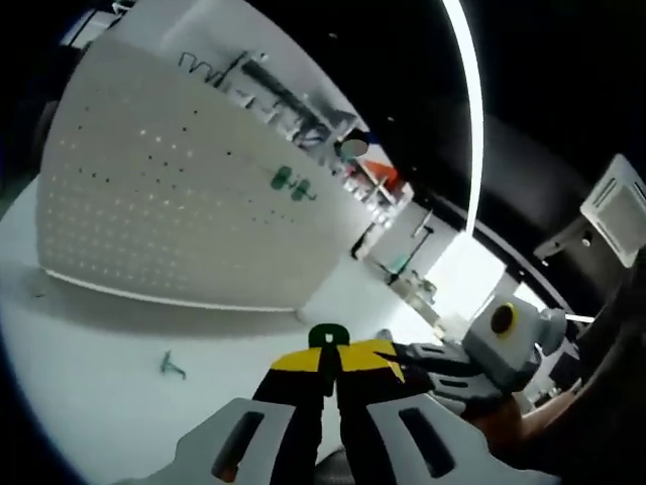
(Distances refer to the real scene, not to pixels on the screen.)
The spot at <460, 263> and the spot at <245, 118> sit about 5.721 meters from each other.
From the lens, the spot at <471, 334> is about 0.143 meters away.
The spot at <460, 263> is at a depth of 4.692 meters.
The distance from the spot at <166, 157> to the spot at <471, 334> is 0.391 meters.
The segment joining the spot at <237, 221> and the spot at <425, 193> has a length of 5.394 meters.
